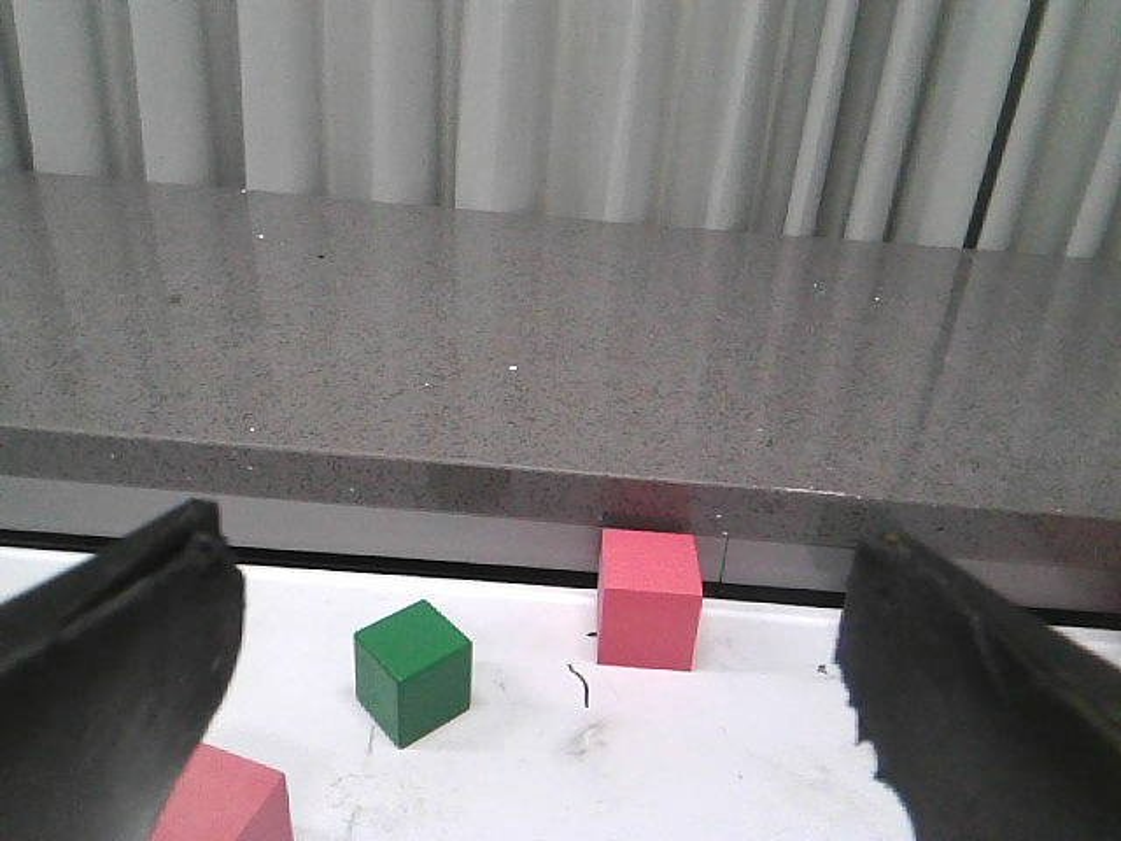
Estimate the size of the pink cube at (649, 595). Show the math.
Real size ≈ 8.2 cm
Edges: (644, 667), (654, 532)
Size in pixels = √((654 − 644)² + (667 − 532)²) = 135 px
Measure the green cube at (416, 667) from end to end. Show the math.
Real size ≈ 7.2 cm
Edges: (359, 701), (467, 638)
Size in pixels = √((467 − 359)² + (701 − 638)²) = 125 px
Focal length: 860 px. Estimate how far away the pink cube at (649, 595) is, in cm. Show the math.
Distance = focal length × real size ÷ size in pixels = 860 × 8.2 ÷ 135 = 52.2 cm
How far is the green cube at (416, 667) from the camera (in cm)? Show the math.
Distance = focal length × real size ÷ size in pixels = 860 × 7.2 ÷ 125 = 49.5 cm
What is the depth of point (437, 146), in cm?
113.5
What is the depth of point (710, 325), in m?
0.81
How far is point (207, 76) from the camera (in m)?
1.10
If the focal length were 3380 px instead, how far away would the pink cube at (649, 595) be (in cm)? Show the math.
Distance = focal length × real size ÷ size in pixels = 3380 × 8.2 ÷ 135 = 205.3 cm
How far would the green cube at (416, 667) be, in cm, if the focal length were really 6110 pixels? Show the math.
Distance = focal length × real size ÷ size in pixels = 6110 × 7.2 ÷ 125 = 351.9 cm
